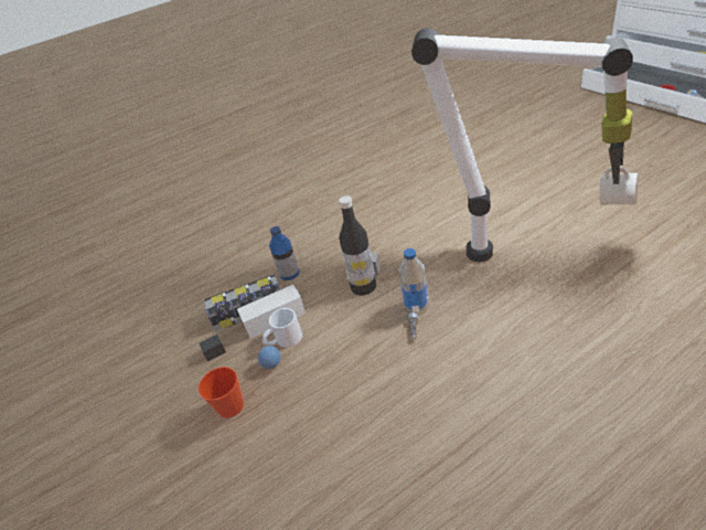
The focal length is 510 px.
Question: From this vantage point, how far off is the bottle located at 355,251 in m? Number only.
Answer: 1.34

Question: Depth-wise, how much farther is the box located at 236,299 than the surface at 545,49 in m? Number only.
Answer: 0.34

Question: The surface at 434,200 or the ball located at 269,357: which one is farther away from the camera?
Answer: surface at 434,200

Question: Work out how far the surface at 547,73 is from the camera's viewpoint. Measure in m. Number only.
Answer: 2.32

